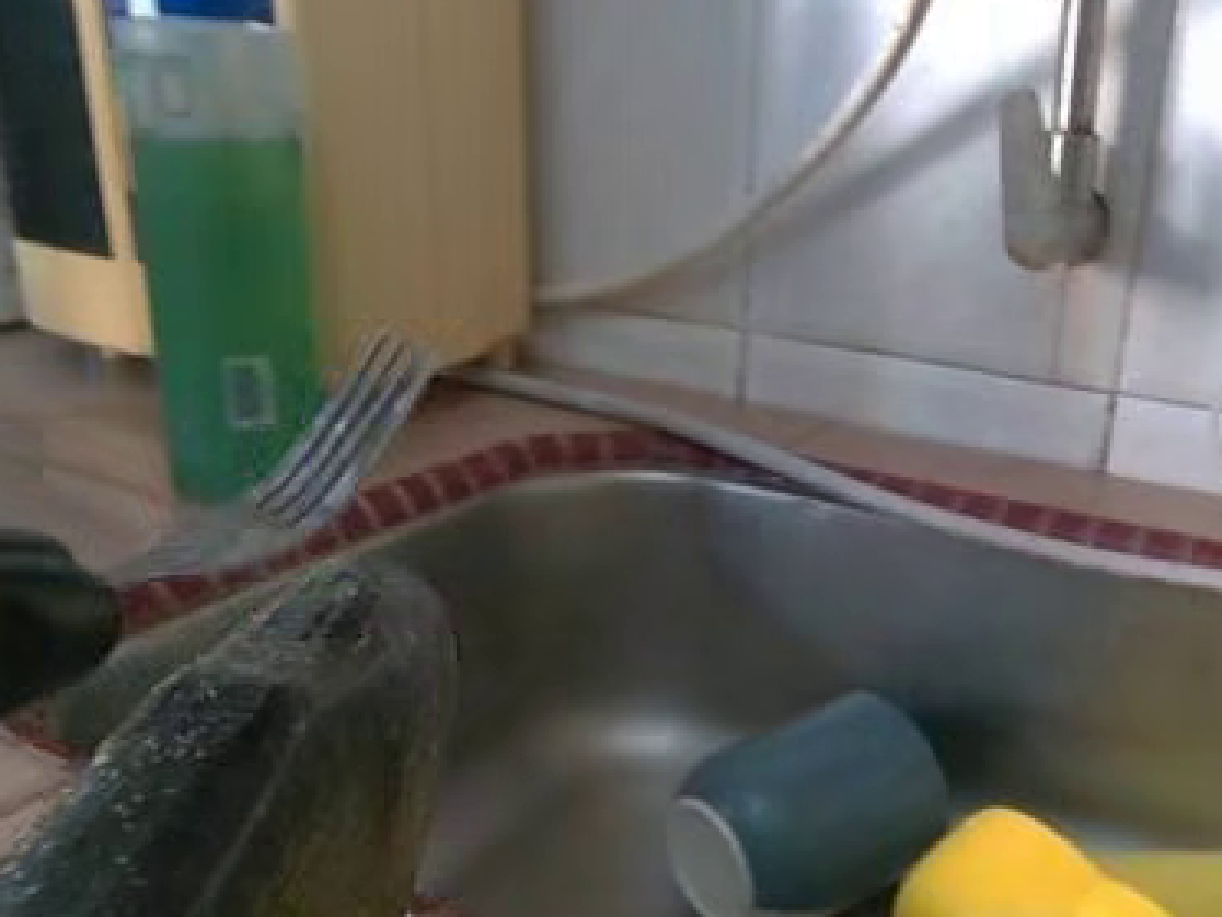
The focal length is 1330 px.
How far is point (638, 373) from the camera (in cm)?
69.5
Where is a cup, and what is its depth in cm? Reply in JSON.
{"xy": [813, 813], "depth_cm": 50.1}
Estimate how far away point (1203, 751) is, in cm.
51.4
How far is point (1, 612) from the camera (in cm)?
19.2
